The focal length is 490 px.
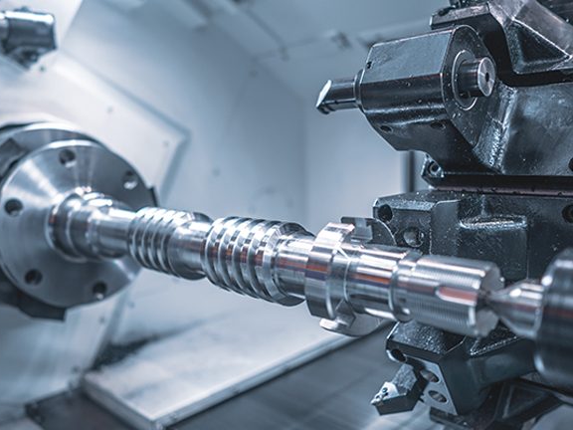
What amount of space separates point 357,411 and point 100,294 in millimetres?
658

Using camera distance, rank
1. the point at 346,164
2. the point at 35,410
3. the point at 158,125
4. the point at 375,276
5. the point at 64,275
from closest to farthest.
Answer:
the point at 375,276 → the point at 64,275 → the point at 35,410 → the point at 158,125 → the point at 346,164

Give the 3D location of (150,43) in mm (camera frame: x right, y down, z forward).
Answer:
(-420, -531, 1505)

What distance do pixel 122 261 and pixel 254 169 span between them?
0.83 metres

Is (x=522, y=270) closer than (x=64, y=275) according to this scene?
Yes

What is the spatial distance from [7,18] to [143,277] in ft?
2.59

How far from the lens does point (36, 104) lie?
121 cm

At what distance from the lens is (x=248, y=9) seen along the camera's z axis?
1641mm

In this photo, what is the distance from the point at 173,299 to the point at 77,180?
66cm

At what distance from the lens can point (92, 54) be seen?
1364 millimetres

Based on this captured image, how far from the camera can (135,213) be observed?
87cm

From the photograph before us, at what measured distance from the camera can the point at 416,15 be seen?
1436 mm

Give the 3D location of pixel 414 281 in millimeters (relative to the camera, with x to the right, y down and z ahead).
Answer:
(110, 57, 418)

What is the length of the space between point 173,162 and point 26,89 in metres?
0.48

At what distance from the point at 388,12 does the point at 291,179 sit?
2.52 feet

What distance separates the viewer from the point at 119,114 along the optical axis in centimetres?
138

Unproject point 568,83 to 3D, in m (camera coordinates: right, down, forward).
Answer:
(0.35, -0.16, 0.59)

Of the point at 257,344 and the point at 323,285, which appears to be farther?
the point at 257,344

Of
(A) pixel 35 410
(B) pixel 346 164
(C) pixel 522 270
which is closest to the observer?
(C) pixel 522 270

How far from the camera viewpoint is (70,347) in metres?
1.33

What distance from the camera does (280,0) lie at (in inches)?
62.3

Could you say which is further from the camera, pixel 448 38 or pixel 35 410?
pixel 35 410

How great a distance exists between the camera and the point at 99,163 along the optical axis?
3.60 ft
